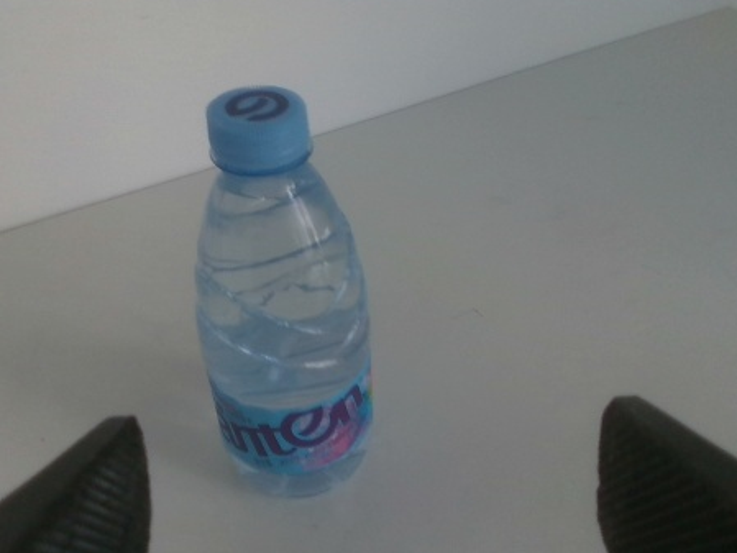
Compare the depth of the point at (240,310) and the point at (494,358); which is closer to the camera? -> point at (240,310)
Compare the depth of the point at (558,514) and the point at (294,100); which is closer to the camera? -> point at (294,100)
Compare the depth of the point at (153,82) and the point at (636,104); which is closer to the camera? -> point at (153,82)
